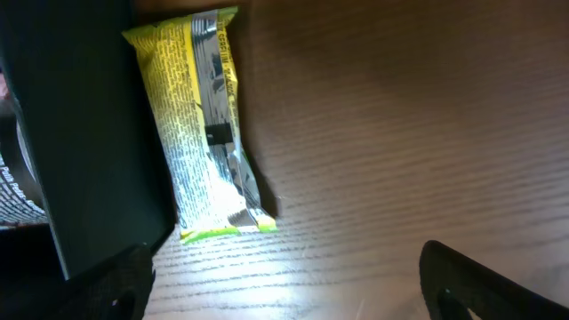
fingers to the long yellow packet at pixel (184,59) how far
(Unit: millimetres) 103
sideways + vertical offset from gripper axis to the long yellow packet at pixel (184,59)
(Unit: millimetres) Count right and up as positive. [-47, 57]
